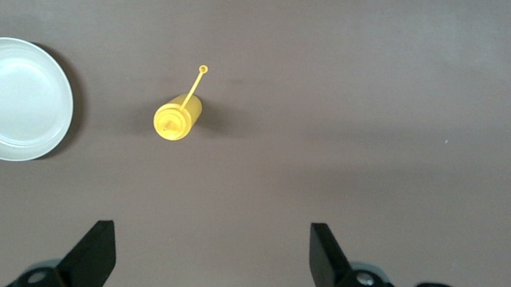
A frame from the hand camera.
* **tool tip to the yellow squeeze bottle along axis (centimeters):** 24.9
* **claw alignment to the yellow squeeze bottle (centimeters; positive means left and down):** (6.2, -2.0)
